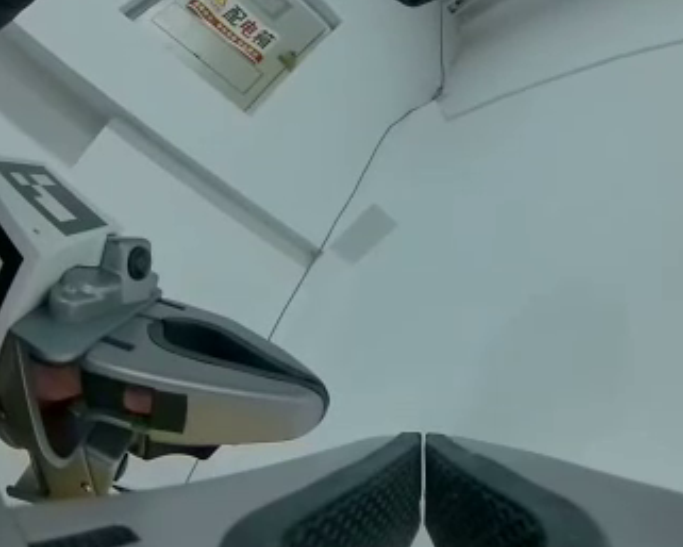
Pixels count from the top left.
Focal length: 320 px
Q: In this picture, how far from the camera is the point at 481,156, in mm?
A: 815mm
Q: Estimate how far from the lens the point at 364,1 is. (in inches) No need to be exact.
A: 43in
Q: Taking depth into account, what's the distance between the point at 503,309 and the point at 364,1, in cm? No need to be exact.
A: 132cm
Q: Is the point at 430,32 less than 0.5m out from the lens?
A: no
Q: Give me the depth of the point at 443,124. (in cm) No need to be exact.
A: 108cm
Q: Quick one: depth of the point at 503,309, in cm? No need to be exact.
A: 53cm
